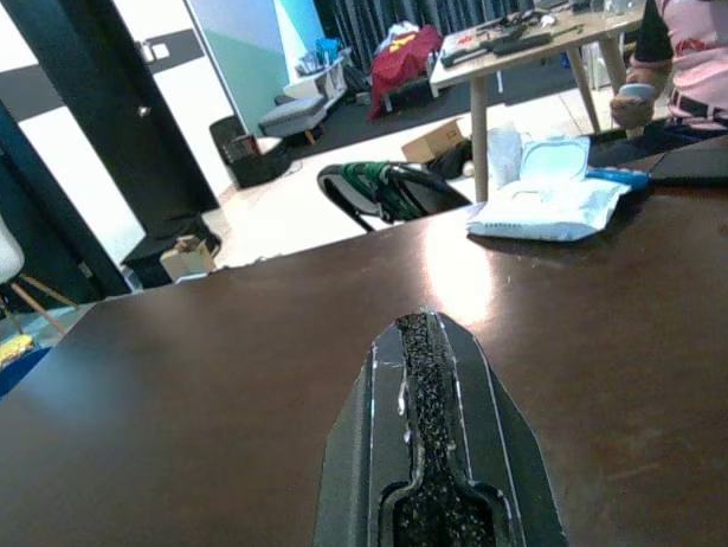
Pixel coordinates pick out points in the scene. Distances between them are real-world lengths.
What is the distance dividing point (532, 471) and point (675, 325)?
1.225 feet

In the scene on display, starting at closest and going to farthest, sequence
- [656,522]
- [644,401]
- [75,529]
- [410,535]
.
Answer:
[410,535] < [656,522] < [644,401] < [75,529]

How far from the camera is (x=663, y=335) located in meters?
0.366

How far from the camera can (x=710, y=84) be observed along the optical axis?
961 millimetres

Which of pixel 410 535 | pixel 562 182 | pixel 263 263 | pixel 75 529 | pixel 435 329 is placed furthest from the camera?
pixel 263 263

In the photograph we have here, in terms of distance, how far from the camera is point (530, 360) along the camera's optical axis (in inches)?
15.59

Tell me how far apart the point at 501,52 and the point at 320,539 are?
1599 millimetres

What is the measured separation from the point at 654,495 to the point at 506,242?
1.114 feet

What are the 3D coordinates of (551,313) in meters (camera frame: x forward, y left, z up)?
(0.436, -0.169, -0.036)

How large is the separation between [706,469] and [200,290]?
70.7 centimetres

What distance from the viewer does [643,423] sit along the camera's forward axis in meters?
0.310

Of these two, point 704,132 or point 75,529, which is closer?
point 75,529

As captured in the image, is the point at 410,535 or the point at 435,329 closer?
the point at 410,535

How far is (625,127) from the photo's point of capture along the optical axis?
1034mm

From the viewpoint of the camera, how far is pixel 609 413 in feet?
1.067

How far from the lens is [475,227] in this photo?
590mm

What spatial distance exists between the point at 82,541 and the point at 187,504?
0.321ft

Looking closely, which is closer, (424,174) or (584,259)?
(584,259)

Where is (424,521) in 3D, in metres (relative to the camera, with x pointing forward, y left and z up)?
(0.061, -0.008, -0.032)

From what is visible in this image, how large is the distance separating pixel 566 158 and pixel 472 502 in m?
0.572

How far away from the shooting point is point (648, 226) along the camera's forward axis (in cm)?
48.8

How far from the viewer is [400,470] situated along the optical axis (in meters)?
0.066

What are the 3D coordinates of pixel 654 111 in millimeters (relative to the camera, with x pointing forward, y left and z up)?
(1018, -614, 342)
